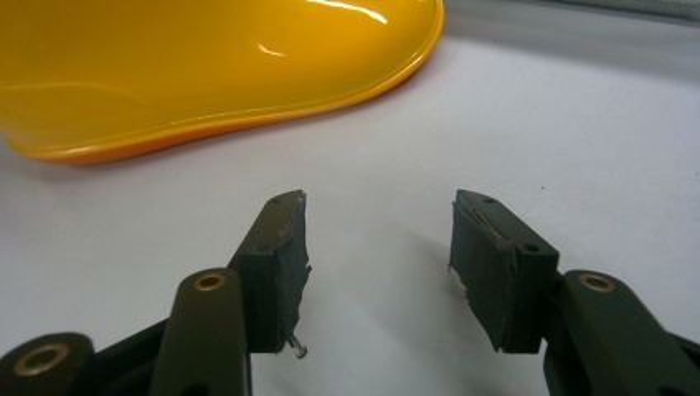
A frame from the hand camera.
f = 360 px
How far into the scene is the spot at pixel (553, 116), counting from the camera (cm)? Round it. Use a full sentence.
The spot at pixel (553, 116) is at a depth of 14 centimeters.

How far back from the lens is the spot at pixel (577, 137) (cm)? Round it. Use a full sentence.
The distance between the camera and the spot at pixel (577, 137) comes out to 14 centimeters.

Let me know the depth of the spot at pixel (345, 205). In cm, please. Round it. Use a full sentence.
The camera is separated from the spot at pixel (345, 205) by 14 centimeters.

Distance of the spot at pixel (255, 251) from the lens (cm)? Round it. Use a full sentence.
The camera is separated from the spot at pixel (255, 251) by 7 centimeters.

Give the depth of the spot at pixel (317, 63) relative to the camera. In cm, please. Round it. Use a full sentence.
Seen from the camera, the spot at pixel (317, 63) lies at a depth of 18 centimeters.

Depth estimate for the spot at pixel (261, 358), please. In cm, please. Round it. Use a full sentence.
Measured from the camera, the spot at pixel (261, 358) is 11 centimeters away.

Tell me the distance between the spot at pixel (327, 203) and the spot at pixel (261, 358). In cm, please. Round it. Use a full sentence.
Going straight from the spot at pixel (327, 203) to the spot at pixel (261, 358) covers 6 centimeters.

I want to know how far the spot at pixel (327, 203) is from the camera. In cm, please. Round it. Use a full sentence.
The spot at pixel (327, 203) sits 14 centimeters from the camera.

